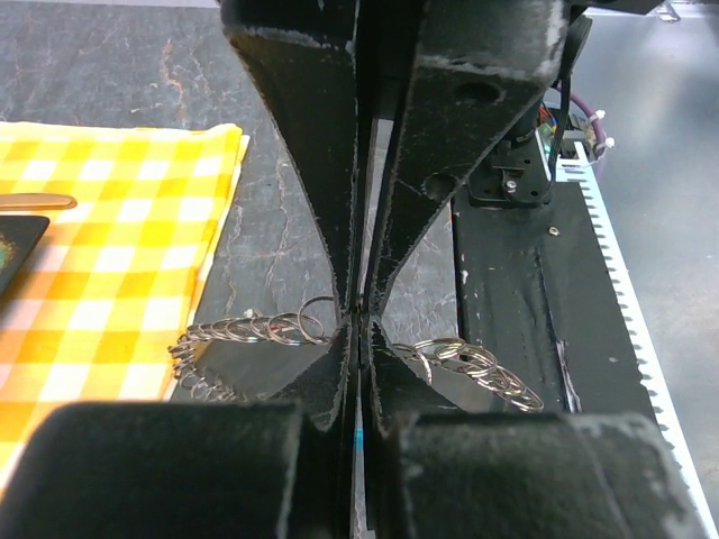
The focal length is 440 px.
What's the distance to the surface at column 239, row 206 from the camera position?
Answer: 37.7 centimeters
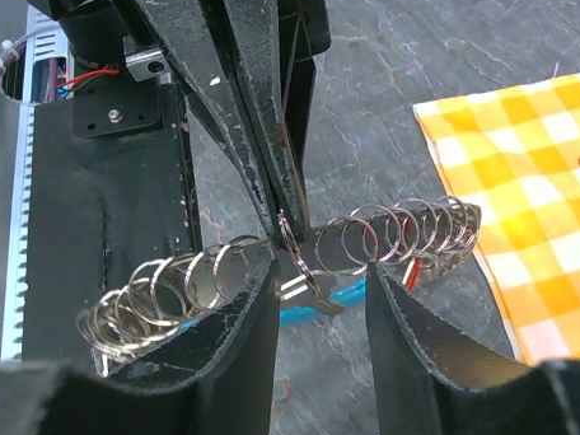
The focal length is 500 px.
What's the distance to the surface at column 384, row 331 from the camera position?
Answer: 10.3 centimeters
